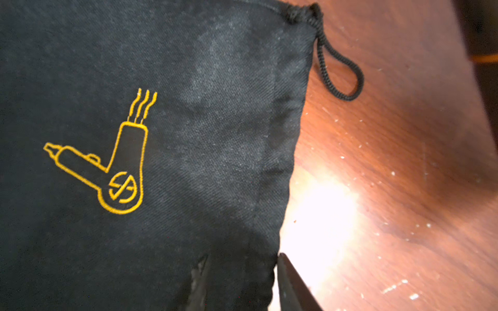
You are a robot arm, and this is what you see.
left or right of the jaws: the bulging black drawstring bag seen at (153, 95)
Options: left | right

left

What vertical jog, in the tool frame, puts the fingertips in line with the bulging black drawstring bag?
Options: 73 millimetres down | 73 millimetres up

73 millimetres up

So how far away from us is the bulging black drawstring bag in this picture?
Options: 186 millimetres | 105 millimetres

105 millimetres

